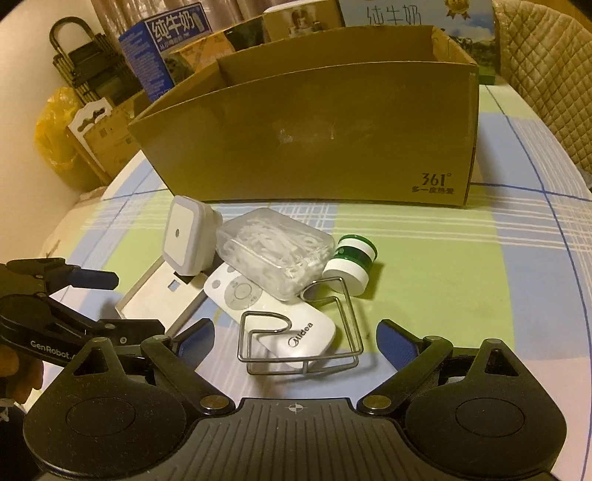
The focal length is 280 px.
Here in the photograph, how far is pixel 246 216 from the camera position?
23.2cm

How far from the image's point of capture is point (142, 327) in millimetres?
165

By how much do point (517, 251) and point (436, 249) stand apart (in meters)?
0.07

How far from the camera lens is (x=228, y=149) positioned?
0.24 meters

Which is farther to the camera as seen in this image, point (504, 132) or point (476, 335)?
point (504, 132)

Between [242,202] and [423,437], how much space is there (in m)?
0.29

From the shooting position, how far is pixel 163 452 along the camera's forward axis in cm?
3.8

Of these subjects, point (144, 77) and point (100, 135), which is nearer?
point (144, 77)

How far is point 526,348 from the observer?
0.422ft

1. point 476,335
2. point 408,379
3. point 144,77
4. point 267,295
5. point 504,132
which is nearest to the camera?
point 408,379

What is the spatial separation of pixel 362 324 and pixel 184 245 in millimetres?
156

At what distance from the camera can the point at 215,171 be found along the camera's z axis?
0.881 feet

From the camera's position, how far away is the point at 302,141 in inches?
8.23

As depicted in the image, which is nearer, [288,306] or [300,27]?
[288,306]

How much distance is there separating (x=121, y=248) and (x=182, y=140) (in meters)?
0.18

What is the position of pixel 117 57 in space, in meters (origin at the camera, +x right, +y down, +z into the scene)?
(-1.271, -1.411, 1.269)

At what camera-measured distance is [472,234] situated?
0.20 meters

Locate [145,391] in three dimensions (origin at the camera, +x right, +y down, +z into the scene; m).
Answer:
(-0.037, 0.033, 0.055)

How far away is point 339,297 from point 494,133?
0.980ft

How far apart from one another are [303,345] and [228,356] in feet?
0.20

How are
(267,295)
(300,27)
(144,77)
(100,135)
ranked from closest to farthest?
(267,295)
(300,27)
(144,77)
(100,135)

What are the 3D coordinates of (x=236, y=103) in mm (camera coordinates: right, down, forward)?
(-48, -121, 192)

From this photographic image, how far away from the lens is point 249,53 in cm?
32.9
